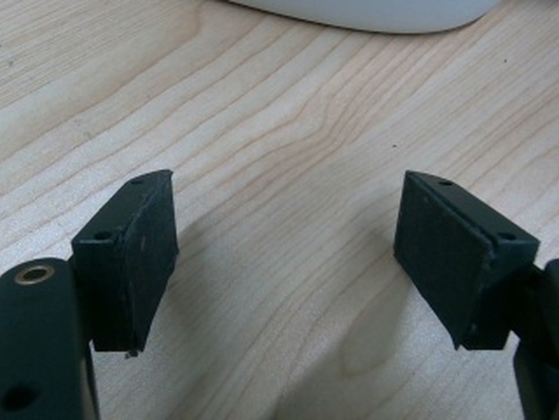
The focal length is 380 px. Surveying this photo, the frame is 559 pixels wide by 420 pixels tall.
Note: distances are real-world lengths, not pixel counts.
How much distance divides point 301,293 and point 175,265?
0.04 m

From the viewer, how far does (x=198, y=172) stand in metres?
0.11

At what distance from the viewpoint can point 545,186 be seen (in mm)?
120

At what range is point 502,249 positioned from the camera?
0.218 feet

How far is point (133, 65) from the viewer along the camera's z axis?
0.13m

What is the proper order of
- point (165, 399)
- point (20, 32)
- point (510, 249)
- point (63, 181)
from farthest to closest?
1. point (20, 32)
2. point (63, 181)
3. point (165, 399)
4. point (510, 249)

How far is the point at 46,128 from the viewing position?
4.61 inches

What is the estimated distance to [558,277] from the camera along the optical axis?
6.2 cm

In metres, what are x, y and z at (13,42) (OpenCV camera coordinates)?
(-0.097, -0.061, 0.132)

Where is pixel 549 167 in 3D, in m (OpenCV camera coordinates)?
(0.085, -0.014, 0.123)

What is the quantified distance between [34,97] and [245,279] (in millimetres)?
95

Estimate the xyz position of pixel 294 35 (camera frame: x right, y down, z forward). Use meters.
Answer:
(0.005, -0.065, 0.141)

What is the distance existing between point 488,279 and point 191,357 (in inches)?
2.67

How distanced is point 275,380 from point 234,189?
2.10 inches

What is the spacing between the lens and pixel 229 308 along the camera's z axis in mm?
98

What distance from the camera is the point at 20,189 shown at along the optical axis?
0.11 meters

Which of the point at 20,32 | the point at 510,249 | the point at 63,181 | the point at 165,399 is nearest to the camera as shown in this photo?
the point at 510,249

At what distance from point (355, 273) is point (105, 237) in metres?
0.07

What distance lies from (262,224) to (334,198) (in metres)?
0.02

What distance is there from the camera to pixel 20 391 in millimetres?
45

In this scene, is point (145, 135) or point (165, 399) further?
point (145, 135)

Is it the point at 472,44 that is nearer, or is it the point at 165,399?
the point at 165,399
